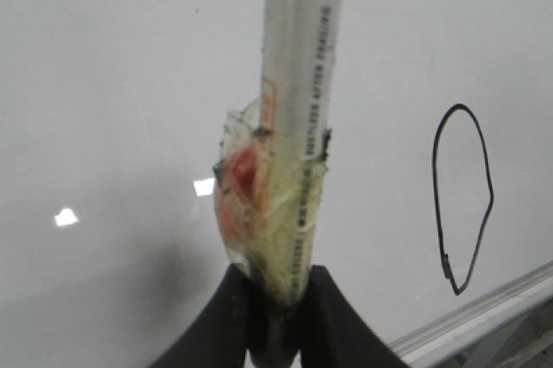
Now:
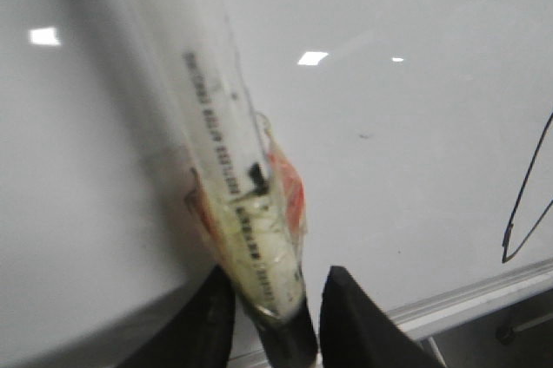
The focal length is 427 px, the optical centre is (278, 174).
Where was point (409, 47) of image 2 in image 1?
hidden
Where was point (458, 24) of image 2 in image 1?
hidden
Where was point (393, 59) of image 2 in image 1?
hidden
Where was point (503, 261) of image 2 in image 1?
[457, 293]
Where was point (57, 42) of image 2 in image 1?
out of view
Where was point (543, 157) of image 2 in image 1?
[446, 186]
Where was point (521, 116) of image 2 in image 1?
[399, 158]
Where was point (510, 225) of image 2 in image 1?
[444, 255]
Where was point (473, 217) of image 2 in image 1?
[396, 257]
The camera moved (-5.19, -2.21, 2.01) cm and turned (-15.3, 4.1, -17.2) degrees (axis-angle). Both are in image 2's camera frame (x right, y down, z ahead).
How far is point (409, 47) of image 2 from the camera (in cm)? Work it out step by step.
Same point in image 1: hidden, so can't triangulate
Estimated depth ≈ 13.9 cm
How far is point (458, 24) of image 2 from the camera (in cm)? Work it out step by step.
Same point in image 1: hidden, so can't triangulate
Estimated depth ≈ 14.7 cm
